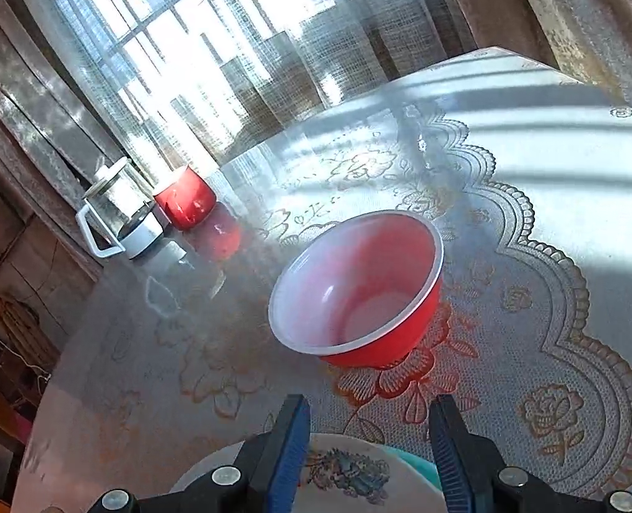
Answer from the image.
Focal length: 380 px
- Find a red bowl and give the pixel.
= (x=363, y=297)
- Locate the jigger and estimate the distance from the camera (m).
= no jigger in view
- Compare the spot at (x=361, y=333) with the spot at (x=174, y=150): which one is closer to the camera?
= spot at (x=361, y=333)
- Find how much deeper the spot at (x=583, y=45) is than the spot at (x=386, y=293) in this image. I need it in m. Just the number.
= 0.264
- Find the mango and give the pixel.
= no mango in this image
